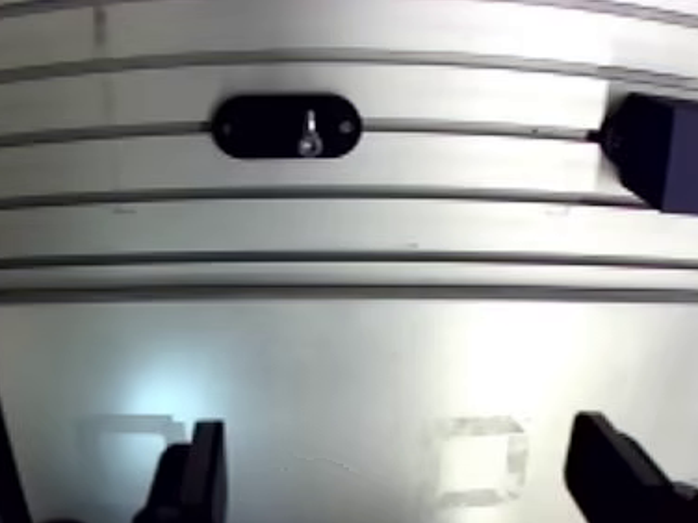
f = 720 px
1. Calculate the distance from the black oval holder near [253, 128] to the desk near [420, 368]. Give it in cm. Digits only.
23.0
2. Please estimate the real-world length of the black oval holder, taking its longest visible dimension. Give it in cm. Digits only.
10.7
3. How far from the camera would you say the blue block is in cm? Digits only.
41.0
